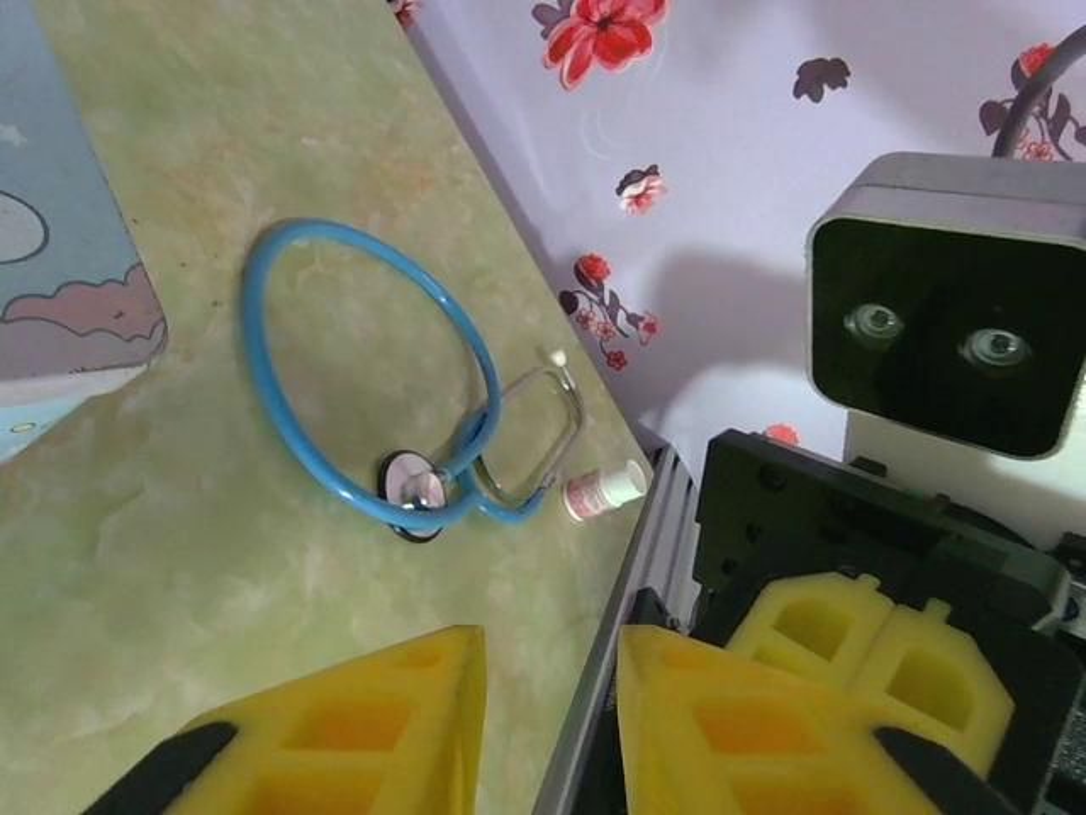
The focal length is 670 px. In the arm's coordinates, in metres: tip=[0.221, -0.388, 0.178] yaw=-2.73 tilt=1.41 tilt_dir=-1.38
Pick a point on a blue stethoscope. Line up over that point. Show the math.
Blue stethoscope: at (413, 489)
Going straight down, the gripper lands at: (20, 799)
Error right in the picture ≈ 0.092 m
Error up in the picture ≈ 0.150 m
Picture right, in the arm's axes = (cos(yaw), sin(yaw)) = (cos(-2.73), sin(-2.73)) = (-0.916, -0.400)
Picture up, in the arm's axes = (-sin(yaw), cos(yaw)) = (0.400, -0.916)
Move = error right × picture right + error up × picture up = 0.092 × (-0.916, -0.400) + 0.150 × (0.400, -0.916) = (-0.024, -0.174) m
Target = tip + move = (0.221, -0.388) + (-0.024, -0.174) = (0.197, -0.562) m
Distance to move = √((-0.024)² + (-0.174)²) = 0.176 m
Lined up before moving (within 0.02 m)? 0.176 ≥ 0.02, so no
